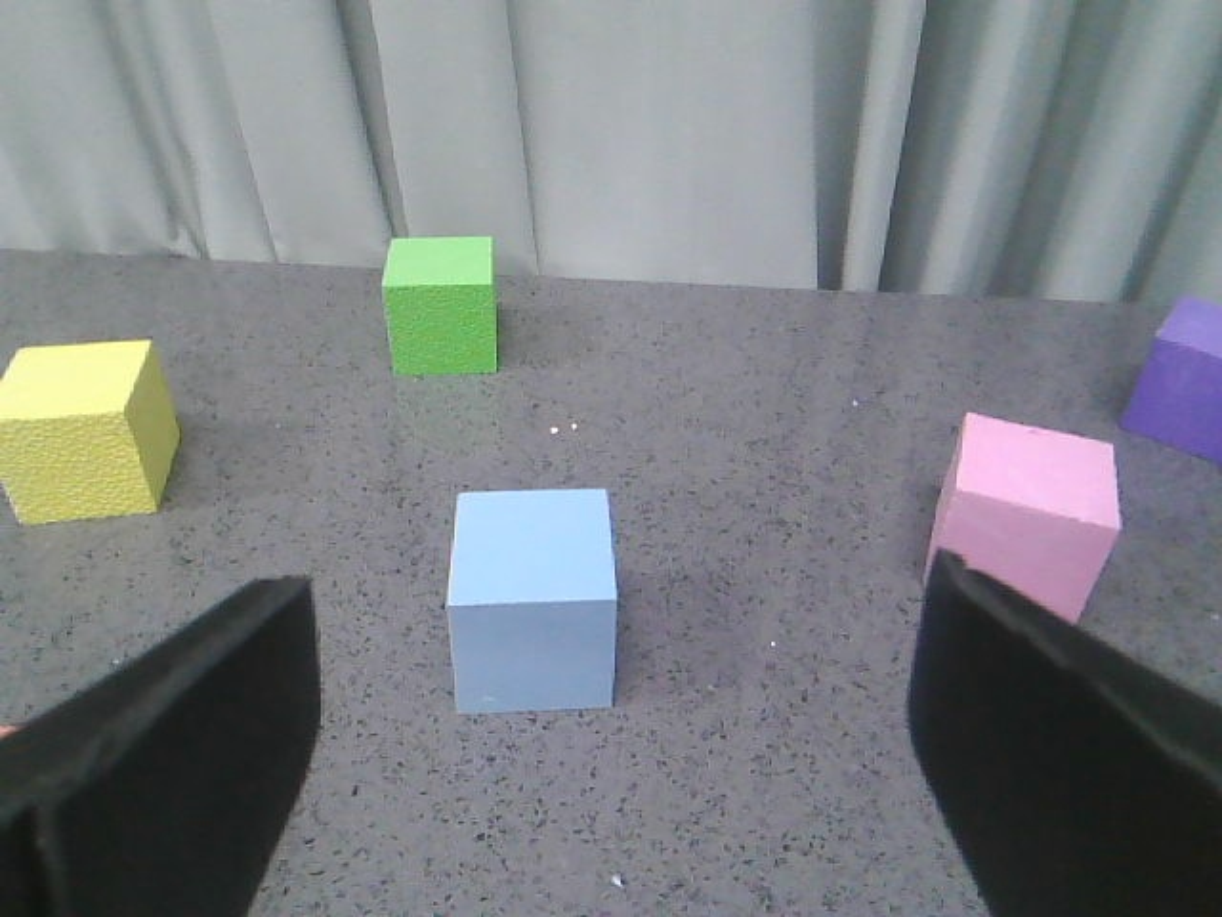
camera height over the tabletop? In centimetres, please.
~30.6 centimetres
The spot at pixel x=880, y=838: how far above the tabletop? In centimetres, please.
~0.0 centimetres
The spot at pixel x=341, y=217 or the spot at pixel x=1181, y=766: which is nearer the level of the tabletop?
the spot at pixel x=341, y=217
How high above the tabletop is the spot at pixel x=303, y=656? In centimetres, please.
~22.8 centimetres
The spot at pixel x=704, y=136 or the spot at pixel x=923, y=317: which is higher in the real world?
the spot at pixel x=704, y=136
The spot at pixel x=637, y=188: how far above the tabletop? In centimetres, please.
~6.3 centimetres
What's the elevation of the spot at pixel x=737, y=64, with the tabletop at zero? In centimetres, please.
~14.6 centimetres
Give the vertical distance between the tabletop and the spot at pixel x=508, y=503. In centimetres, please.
~6.1 centimetres
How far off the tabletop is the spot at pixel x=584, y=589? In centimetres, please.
~6.1 centimetres
